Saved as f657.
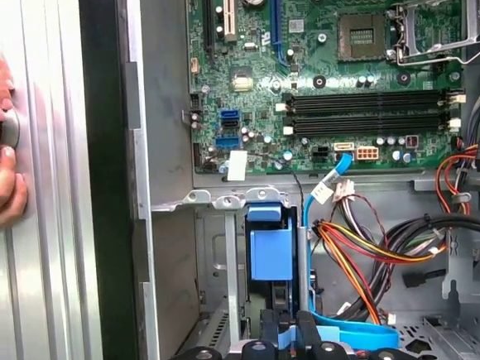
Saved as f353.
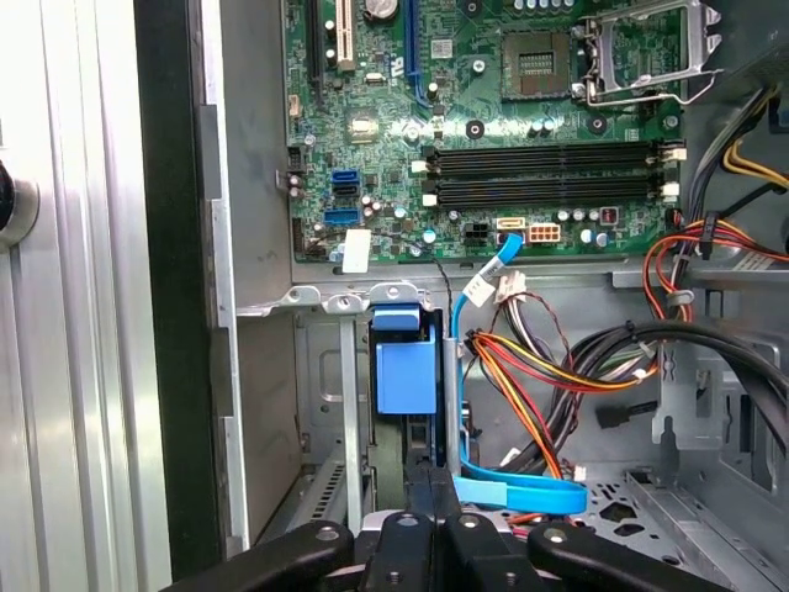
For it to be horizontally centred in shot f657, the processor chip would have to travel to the left.
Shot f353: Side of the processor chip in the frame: right.
